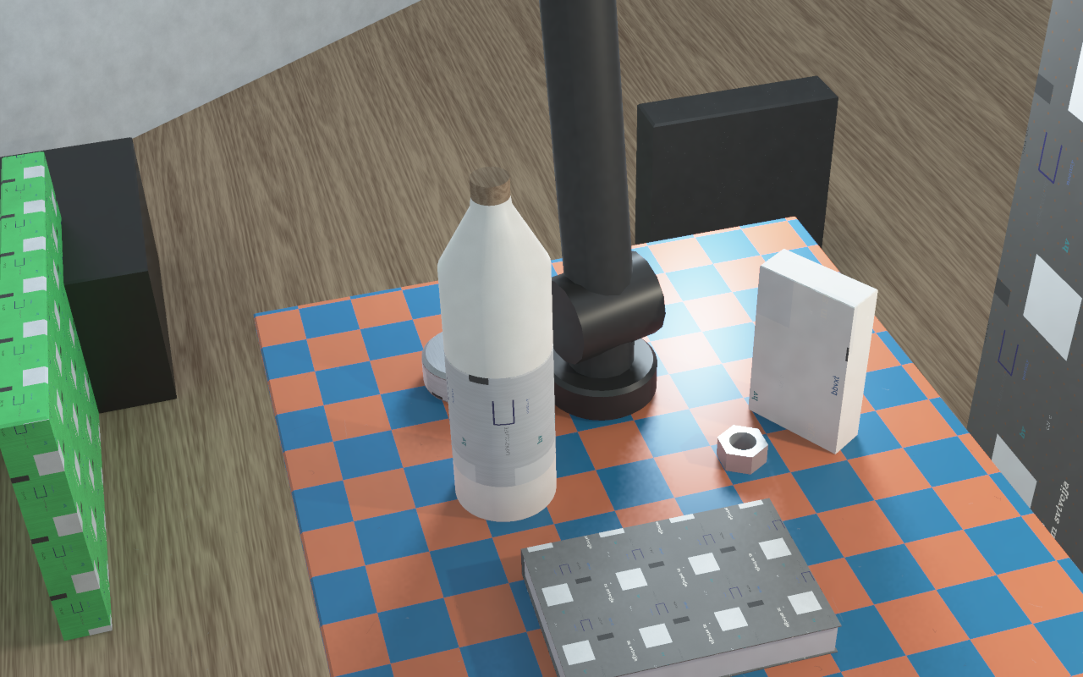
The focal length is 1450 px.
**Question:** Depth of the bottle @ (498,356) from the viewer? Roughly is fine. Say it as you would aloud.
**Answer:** one hundred twelve centimetres

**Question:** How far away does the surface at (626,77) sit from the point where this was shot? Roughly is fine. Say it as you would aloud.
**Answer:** three hundred eighty-eight centimetres

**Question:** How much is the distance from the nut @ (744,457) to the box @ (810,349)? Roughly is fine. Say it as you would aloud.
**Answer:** eleven centimetres

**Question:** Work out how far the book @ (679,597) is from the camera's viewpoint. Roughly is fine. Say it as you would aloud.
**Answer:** one hundred eleven centimetres

